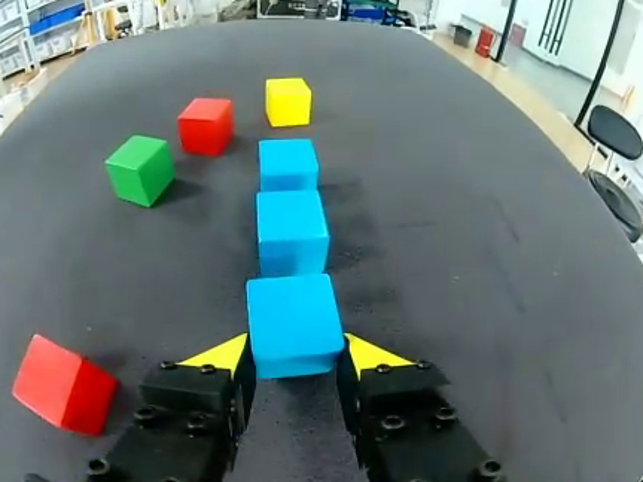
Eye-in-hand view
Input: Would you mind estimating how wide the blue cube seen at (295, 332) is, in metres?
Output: 0.03 metres
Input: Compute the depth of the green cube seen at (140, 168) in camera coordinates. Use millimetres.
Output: 157 millimetres
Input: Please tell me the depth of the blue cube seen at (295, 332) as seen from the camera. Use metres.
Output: 0.09 metres
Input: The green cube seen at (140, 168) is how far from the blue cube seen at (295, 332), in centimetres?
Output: 13 centimetres
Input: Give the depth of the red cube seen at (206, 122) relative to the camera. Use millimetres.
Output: 193 millimetres
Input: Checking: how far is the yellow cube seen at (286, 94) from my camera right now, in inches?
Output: 9 inches
